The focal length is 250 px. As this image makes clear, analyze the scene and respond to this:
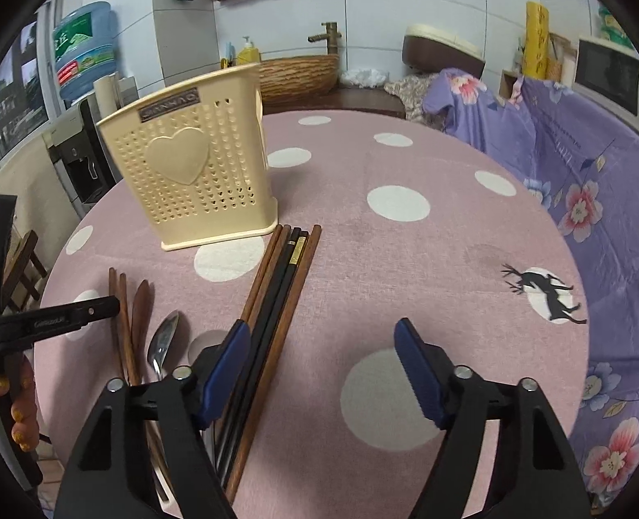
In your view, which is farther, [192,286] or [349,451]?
[192,286]

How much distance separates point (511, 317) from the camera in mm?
158

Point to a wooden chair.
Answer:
[23, 263]

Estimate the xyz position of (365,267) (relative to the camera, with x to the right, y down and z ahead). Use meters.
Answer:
(0.038, 0.006, 0.205)

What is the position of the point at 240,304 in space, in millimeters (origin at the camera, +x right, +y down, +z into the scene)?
(-61, 35, 188)

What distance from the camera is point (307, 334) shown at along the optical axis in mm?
168

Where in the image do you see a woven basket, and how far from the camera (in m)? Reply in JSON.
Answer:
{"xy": [297, 79], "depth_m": 0.582}

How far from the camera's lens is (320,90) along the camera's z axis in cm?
66.7

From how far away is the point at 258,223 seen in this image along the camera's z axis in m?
0.233

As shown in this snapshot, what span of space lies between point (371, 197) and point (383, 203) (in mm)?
16

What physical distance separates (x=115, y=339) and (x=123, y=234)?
0.169m

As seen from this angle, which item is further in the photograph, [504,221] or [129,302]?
[504,221]

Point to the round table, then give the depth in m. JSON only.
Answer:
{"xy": [403, 246], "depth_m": 0.219}

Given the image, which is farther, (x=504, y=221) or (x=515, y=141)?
(x=515, y=141)

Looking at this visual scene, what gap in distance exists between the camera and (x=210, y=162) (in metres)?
0.178

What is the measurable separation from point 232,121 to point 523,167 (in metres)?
0.792

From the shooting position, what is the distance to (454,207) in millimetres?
257

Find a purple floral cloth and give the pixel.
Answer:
[587, 165]

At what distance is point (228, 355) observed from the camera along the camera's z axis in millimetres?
84

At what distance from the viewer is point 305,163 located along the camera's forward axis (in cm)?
33.9

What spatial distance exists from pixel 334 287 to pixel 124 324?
0.186 meters
